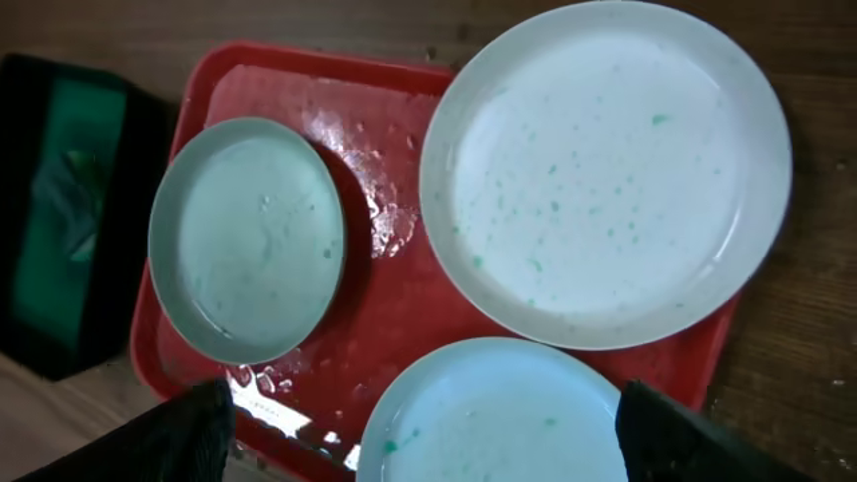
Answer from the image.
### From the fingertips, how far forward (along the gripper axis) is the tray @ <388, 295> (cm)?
18.7

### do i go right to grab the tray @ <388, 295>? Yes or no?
No.

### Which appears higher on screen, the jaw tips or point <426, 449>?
The jaw tips.

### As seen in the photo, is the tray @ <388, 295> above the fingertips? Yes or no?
Yes.

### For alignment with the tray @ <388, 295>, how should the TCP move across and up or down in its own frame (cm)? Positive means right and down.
(-2.6, 9.0)

